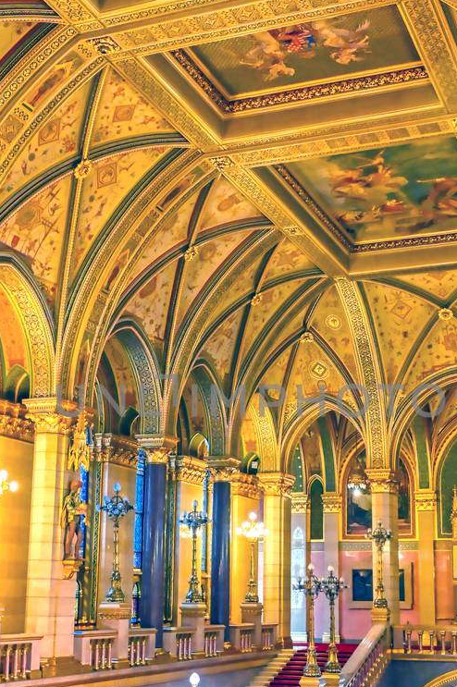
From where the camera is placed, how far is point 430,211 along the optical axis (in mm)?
19407

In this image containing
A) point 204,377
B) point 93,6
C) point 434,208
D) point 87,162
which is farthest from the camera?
point 204,377

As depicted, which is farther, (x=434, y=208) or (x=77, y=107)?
(x=434, y=208)

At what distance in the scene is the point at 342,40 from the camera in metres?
13.9

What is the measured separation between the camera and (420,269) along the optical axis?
2098cm

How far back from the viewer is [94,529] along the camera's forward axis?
20392mm

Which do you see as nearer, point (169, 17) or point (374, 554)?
point (169, 17)

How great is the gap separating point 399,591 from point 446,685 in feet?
19.4

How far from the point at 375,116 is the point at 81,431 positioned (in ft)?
24.5

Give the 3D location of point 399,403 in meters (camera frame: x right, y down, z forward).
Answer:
(4.28, 1.51, 24.28)

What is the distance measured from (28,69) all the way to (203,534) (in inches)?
541

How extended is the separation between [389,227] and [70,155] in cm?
763

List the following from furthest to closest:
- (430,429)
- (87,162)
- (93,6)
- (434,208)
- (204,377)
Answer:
1. (430,429)
2. (204,377)
3. (434,208)
4. (87,162)
5. (93,6)

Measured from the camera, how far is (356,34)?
13.7m

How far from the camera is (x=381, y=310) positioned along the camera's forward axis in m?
23.3

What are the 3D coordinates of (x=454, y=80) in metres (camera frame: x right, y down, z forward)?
(3.24, -3.74, 14.06)

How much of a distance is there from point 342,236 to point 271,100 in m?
5.54

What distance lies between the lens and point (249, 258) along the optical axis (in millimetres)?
20954

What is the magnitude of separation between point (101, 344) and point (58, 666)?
18.5 ft

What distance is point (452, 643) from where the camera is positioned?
21736mm

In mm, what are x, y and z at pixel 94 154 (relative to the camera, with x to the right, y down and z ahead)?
(-2083, -2939, 15568)

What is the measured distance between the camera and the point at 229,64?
14.9 meters

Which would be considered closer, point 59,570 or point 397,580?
point 59,570
